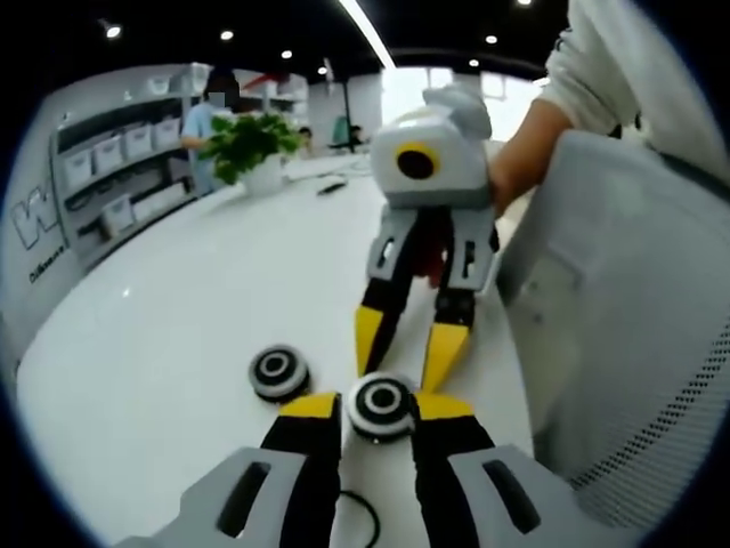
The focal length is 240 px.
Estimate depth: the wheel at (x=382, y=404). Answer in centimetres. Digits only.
11.8

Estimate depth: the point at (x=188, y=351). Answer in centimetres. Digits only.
17.3

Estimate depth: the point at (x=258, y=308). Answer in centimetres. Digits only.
22.3

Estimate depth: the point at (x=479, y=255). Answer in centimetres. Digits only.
13.8

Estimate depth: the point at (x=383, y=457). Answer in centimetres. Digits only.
10.7

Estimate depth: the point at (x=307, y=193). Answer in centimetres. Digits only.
62.1

